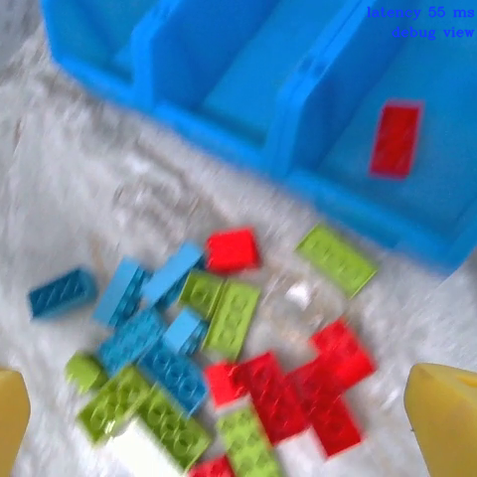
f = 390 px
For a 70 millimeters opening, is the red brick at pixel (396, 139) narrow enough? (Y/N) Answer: Y
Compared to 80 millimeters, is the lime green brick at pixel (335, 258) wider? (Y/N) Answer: N
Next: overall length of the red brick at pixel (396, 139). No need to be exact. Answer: 70 millimeters
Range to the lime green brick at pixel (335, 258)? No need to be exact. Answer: 333 millimeters
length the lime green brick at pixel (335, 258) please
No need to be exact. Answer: 65 millimeters
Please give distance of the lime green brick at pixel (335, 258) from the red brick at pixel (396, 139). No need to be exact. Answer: 116 millimeters
